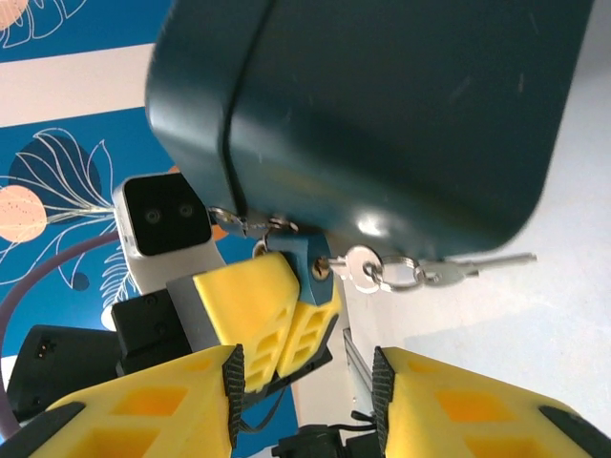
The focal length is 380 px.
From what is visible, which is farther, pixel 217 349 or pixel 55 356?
pixel 55 356

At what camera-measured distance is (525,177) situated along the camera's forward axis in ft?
0.21

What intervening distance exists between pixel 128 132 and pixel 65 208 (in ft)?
0.60

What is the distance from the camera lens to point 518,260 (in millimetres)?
175

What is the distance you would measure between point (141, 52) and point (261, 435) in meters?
0.75

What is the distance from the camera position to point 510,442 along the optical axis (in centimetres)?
5.8

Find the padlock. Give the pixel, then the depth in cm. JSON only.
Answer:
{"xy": [307, 256], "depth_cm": 12.2}

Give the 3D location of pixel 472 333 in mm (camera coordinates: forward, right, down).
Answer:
(239, 108, 67)

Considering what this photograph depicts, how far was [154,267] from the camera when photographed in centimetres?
19.7

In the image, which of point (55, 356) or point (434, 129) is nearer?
point (434, 129)

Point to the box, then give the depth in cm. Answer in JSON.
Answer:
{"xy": [382, 106], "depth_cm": 6.2}

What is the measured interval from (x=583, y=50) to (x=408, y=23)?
10.5 cm

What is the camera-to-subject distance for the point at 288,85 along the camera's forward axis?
2.36 inches

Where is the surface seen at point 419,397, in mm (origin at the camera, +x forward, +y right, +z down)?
(66, 21, 30)

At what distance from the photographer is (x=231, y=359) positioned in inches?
3.19

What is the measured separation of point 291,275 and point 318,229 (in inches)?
0.83

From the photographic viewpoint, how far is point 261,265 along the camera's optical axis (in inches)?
5.14

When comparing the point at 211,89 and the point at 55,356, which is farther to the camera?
the point at 55,356

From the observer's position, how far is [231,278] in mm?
132
